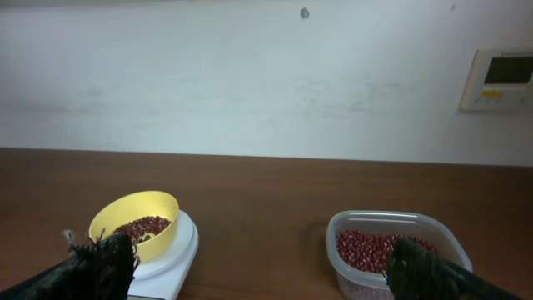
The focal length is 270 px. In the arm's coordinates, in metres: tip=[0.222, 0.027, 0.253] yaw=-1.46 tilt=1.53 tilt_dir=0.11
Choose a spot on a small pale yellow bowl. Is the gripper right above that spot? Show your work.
Small pale yellow bowl: pixel (146, 203)
Where the gripper would land: below the picture
Error right in the picture ≈ -0.202 m
Error up in the picture ≈ 0.280 m
Picture right, in the arm's axes = (cos(yaw), sin(yaw)) = (cos(-1.46), sin(-1.46)) = (0.111, -0.994)
Picture up, in the arm's axes = (-sin(yaw), cos(yaw)) = (0.994, 0.111)
Move = error right × picture right + error up × picture up = -0.202 × (0.111, -0.994) + 0.280 × (0.994, 0.111) = (0.256, 0.232) m
Goal = tip + move = (0.222, 0.027) + (0.256, 0.232) = (0.478, 0.259) m
Length of the move = √(0.256² + 0.232²) = 0.345 m
Lined up (within 0.02 m)? 0.345 ≥ 0.02, so no
